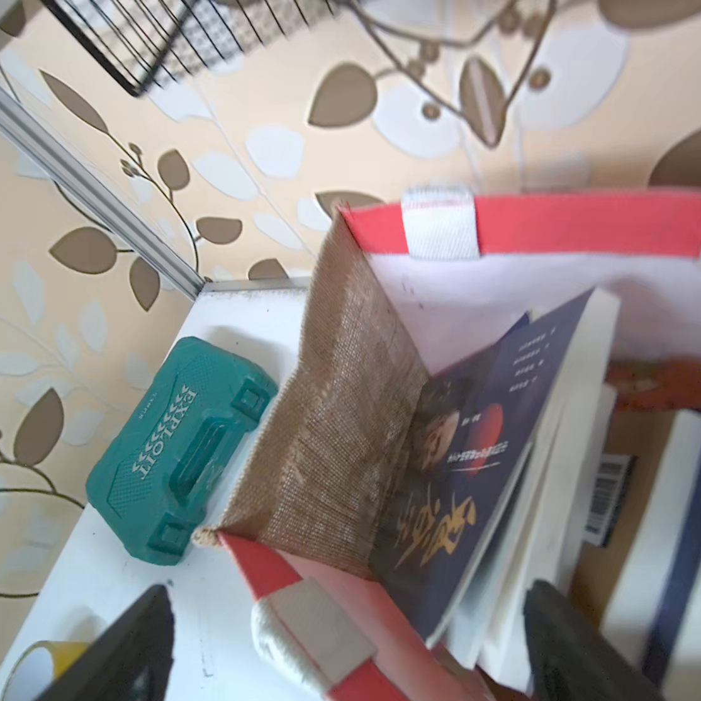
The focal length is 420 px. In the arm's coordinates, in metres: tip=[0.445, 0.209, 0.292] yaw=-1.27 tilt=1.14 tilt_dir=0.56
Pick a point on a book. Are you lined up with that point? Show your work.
Book: at (477, 415)
Spot straight below the gripper: (462, 645)
Error right in the image ≈ 0.018 m
Error up in the image ≈ 0.104 m
Image right, in the arm's axes = (cos(yaw), sin(yaw)) = (cos(-1.27), sin(-1.27)) = (0.296, -0.955)
Image up, in the arm's axes = (-sin(yaw), cos(yaw)) = (0.955, 0.296)
Move = error right · image right + error up · image up = 0.018 · (0.296, -0.955) + 0.104 · (0.955, 0.296) = (0.105, 0.014) m
Goal = tip + move = (0.445, 0.209) + (0.105, 0.014) = (0.550, 0.223) m
Distance to move = √(0.105² + 0.014²) = 0.106 m
Lined up (within 0.02 m)? 0.106 ≥ 0.02, so no
